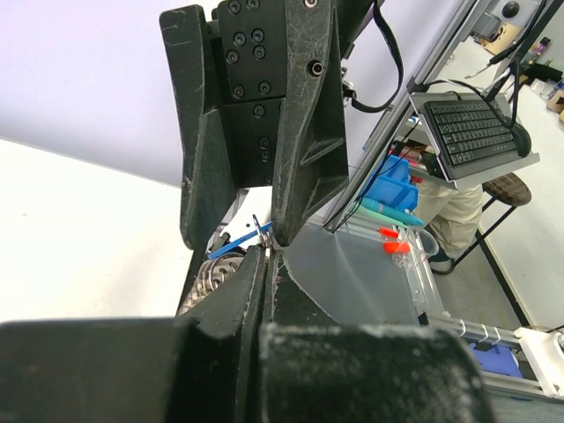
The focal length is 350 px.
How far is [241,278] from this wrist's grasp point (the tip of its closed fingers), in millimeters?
45

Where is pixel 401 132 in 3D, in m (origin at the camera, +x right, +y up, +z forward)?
(0.264, 0.180, 0.751)

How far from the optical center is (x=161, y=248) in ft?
2.27

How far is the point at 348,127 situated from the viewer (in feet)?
2.43

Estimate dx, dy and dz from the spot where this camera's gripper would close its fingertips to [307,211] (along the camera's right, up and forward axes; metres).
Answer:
(0.018, 0.019, 0.013)

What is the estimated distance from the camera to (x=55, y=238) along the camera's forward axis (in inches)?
24.80

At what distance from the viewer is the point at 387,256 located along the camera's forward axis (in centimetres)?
91.3

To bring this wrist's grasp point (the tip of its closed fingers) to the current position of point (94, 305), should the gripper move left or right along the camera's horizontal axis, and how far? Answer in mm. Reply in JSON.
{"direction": "left", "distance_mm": 304}

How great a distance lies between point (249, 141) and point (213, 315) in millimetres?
136

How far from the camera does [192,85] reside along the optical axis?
16.5 centimetres

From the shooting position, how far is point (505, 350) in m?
0.82

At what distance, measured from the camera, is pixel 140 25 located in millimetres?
629

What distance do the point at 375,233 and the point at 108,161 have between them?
28.16 inches

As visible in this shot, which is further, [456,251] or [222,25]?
[456,251]

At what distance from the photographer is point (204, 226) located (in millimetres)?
156

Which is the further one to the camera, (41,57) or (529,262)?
(529,262)

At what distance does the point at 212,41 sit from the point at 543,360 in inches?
37.51

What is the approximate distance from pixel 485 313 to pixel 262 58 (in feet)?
7.81

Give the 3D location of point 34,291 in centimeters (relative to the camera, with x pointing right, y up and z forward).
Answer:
(-39.8, -12.3, 55.5)

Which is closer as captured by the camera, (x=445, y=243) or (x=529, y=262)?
(x=445, y=243)

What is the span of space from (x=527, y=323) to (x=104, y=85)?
2.52 meters

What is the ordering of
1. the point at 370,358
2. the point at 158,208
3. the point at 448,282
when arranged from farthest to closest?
the point at 448,282
the point at 158,208
the point at 370,358

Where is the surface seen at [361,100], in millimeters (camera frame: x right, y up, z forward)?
(165, 233, 700)

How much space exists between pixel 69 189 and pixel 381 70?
0.67 m

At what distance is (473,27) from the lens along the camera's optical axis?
57.2 cm

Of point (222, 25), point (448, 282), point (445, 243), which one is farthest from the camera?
point (448, 282)

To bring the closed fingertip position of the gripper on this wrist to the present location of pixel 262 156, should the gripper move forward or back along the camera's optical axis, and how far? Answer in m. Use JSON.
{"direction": "forward", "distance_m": 0.051}
